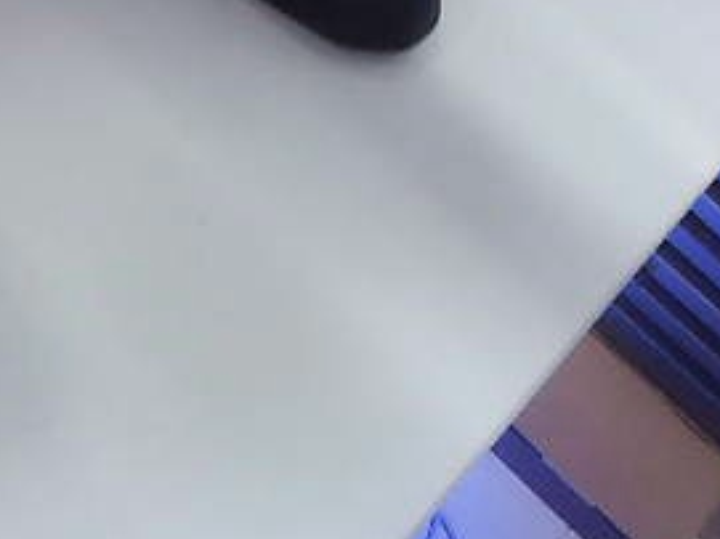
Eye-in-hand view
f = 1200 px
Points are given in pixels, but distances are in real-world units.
Q: dist point [78, 288] to point [227, 70]? A rough figure will do. Don't use digits.
A: Eighty-eight millimetres
Q: closest to cam between point [211, 458] and point [569, 91]?
A: Point [211, 458]
Q: What depth would a depth sensor at the camera report for point [646, 165]? A rough figure will do. Don't use digits.
A: Four hundred two millimetres
